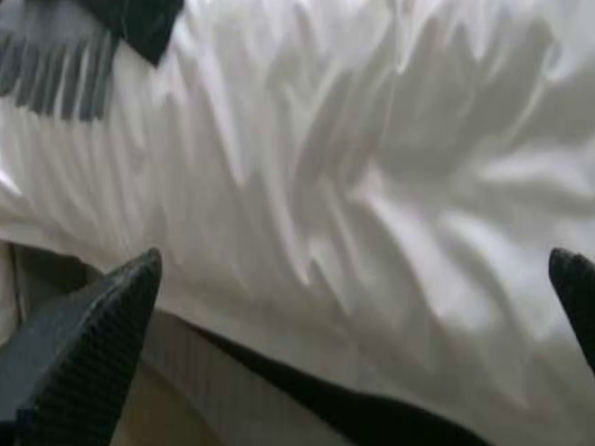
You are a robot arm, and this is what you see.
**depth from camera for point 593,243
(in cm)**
About 19.4 centimetres.

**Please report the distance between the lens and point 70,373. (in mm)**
Somewhere near 79 millimetres.

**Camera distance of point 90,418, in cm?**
Point 90,418 sits about 8.6 centimetres away.

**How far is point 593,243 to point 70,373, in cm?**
21.0 centimetres

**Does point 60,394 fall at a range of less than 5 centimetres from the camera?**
no

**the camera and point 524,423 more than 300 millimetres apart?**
no

